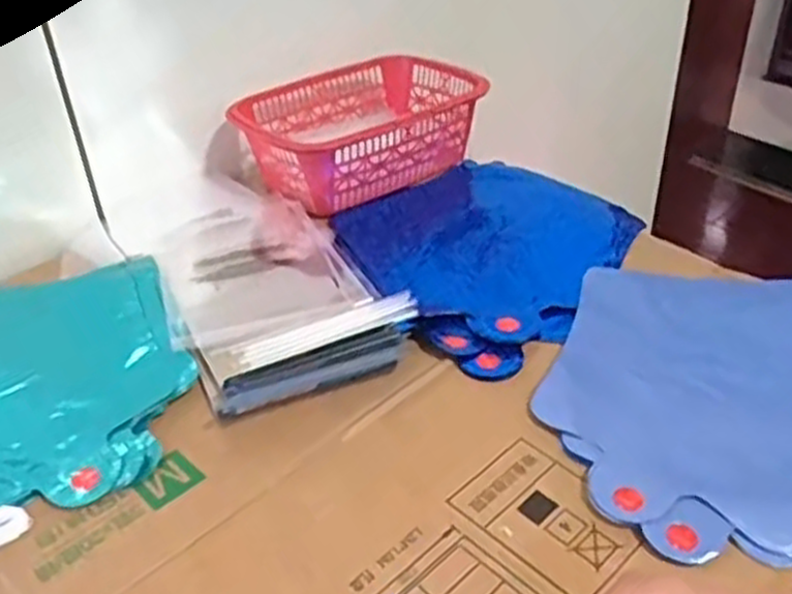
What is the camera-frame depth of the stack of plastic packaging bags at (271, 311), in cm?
61.3
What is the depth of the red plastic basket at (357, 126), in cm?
74.5
